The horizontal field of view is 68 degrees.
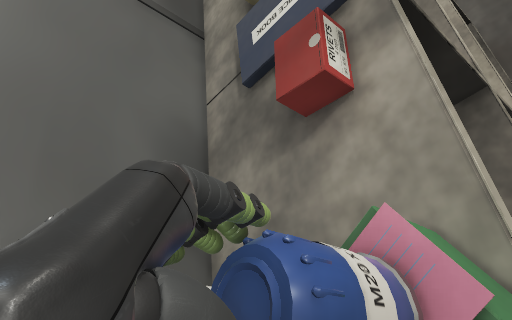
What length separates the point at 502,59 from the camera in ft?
4.624

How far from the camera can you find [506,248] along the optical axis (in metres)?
0.254

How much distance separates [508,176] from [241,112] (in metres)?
0.436

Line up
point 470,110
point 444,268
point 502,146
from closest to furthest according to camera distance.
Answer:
1. point 444,268
2. point 502,146
3. point 470,110

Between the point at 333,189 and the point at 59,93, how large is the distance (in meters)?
0.356

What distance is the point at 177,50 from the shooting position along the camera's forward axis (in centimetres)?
68.8

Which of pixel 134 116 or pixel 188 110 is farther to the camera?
pixel 188 110

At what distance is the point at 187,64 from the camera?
688mm

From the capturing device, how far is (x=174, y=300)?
9.3 cm

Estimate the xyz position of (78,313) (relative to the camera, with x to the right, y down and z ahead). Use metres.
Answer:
(-0.034, 0.030, 0.073)

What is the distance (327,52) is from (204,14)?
19.28 inches

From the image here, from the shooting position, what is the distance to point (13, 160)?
15.74 inches

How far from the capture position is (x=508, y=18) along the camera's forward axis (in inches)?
56.75

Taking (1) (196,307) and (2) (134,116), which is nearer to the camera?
(1) (196,307)

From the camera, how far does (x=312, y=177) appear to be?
412mm

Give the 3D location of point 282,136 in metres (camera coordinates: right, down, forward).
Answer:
(0.033, -0.029, 0.473)

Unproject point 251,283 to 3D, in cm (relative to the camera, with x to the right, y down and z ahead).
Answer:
(-0.2, 5.6, 17.2)

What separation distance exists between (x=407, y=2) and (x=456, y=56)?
15.5 centimetres

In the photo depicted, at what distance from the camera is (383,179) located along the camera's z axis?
1.127 ft

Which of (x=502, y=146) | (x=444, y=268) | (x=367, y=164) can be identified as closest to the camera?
(x=444, y=268)

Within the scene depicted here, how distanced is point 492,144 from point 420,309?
0.550m

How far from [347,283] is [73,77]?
0.468 meters

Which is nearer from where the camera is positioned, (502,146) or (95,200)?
(95,200)
